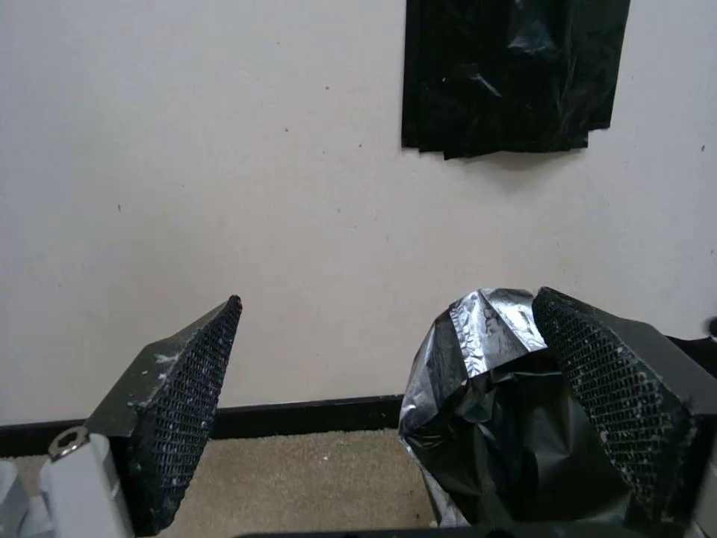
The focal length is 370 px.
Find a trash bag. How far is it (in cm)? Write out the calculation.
Location: (511, 75)
Edge pixels: (404, 79), (616, 79)
Size in the image = 616 - 404 = 212 px
Actual size ~ 30.4 cm
Depth = focal length * actual size / size in the image = 370 * 30.4 / 212 = 53.1 cm
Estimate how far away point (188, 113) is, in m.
0.514
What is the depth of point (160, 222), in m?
0.562
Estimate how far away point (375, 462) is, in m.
0.651
